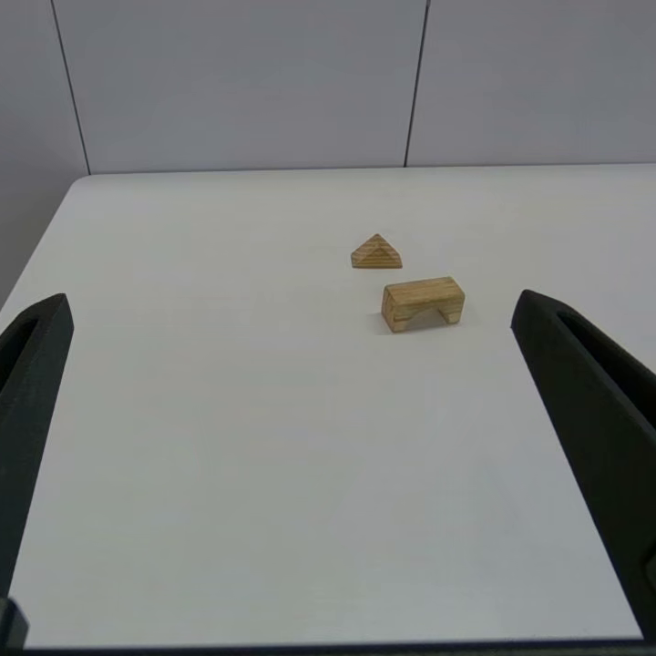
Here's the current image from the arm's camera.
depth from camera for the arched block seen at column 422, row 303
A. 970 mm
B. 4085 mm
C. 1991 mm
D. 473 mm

D. 473 mm

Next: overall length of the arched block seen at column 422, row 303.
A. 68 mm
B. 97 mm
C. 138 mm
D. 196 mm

A. 68 mm

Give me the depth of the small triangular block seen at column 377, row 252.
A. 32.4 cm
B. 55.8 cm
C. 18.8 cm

B. 55.8 cm

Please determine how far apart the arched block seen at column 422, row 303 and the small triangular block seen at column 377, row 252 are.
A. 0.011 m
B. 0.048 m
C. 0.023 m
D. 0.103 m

D. 0.103 m

